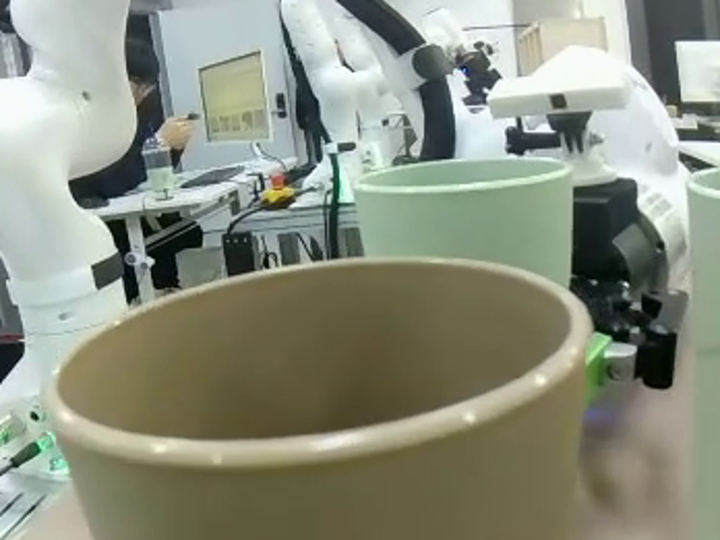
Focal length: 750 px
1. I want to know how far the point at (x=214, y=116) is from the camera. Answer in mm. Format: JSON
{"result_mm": 3237}
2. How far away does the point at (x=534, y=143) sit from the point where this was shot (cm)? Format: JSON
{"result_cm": 42.3}
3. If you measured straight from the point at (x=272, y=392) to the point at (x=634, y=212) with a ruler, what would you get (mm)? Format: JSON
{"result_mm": 325}
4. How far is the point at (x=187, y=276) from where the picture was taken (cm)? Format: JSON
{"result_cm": 274.0}
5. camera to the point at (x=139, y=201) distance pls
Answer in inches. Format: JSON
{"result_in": 97.9}
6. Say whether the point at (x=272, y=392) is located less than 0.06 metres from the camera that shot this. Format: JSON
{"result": false}
